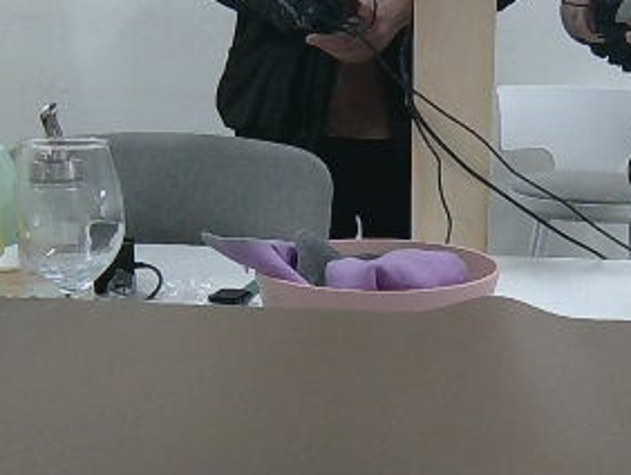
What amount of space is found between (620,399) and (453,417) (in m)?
0.089

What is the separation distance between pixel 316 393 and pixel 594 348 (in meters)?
0.172

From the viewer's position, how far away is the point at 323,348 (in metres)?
0.590

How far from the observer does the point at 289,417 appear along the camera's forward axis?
1.587 feet

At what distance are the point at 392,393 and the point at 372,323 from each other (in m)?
0.127

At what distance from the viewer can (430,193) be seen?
4.020 feet

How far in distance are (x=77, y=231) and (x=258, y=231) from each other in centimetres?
63.9

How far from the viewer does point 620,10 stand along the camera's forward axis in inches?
50.66

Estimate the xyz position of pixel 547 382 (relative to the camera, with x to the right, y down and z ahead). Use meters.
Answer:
(0.119, 0.074, 0.526)

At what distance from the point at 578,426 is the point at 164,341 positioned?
0.828ft

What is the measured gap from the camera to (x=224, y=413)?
19.38 inches

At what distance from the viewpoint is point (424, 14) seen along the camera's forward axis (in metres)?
1.206

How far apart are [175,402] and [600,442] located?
202 millimetres

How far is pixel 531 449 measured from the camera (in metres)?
0.440

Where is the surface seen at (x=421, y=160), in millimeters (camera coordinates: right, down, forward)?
(124, -90, 1227)

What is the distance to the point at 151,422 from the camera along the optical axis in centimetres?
48.1

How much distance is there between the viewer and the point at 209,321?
0.650 m

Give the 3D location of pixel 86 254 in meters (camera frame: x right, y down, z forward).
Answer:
(-0.163, 0.014, 0.785)
